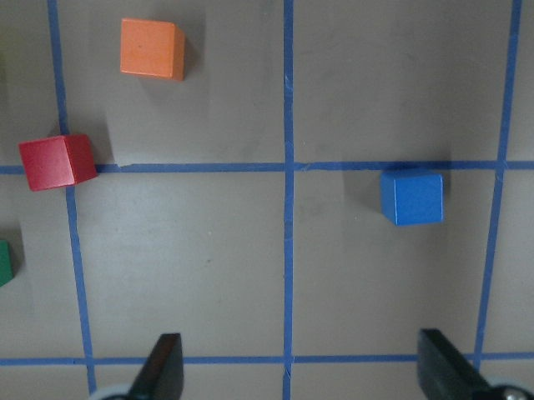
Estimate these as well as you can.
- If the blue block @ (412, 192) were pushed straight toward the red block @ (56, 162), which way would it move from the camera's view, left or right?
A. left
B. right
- A. left
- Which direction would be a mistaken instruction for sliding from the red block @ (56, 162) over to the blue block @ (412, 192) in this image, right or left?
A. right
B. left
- B. left
